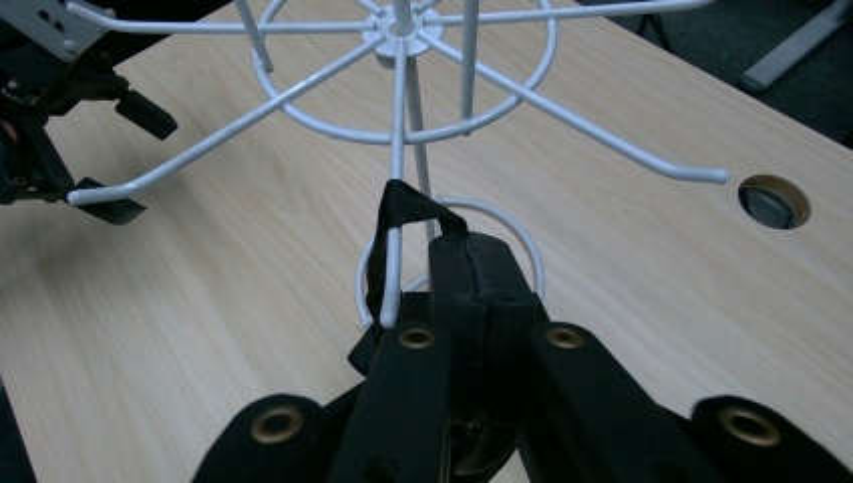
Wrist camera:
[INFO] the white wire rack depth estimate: 14.7 centimeters
